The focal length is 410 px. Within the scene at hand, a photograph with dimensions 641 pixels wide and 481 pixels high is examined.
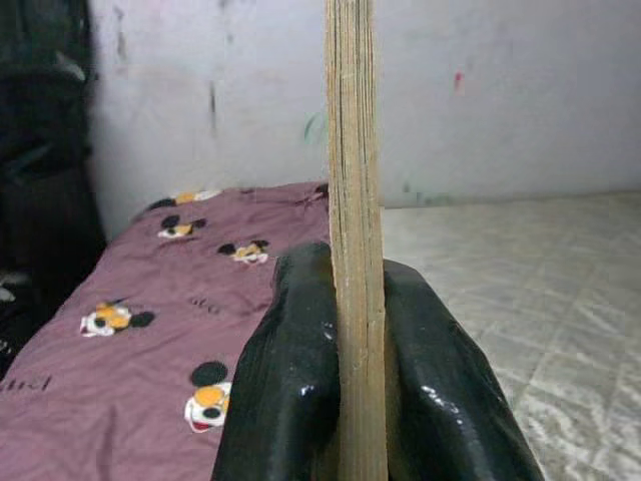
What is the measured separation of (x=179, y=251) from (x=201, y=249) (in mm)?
54

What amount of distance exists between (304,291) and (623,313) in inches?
34.94

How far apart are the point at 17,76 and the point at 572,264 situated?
1.259m

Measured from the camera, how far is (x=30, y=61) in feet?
3.026

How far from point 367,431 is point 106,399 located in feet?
2.110

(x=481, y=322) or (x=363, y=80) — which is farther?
(x=481, y=322)

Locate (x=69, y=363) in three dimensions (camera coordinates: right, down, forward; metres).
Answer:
(-0.416, 0.203, 0.667)

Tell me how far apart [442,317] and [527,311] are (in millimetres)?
799

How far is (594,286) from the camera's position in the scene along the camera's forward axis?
0.833 m

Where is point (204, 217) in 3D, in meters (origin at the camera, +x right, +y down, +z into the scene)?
(-0.330, -0.061, 1.141)

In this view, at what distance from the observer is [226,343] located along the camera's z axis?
2.266ft

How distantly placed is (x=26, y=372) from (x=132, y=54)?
85.9 centimetres

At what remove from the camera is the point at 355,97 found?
0.242 ft

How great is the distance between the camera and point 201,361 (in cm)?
65.5

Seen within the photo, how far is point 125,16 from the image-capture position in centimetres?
108.4

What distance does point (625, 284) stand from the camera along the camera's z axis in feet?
2.748

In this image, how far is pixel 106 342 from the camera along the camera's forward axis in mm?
713

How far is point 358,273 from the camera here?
6.8 cm

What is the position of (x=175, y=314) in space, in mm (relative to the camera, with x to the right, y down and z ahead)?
(-279, 142, 774)

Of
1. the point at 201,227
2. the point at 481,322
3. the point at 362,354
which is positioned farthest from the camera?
the point at 201,227

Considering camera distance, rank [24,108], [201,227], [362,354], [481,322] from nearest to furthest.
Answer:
[362,354] < [481,322] < [24,108] < [201,227]
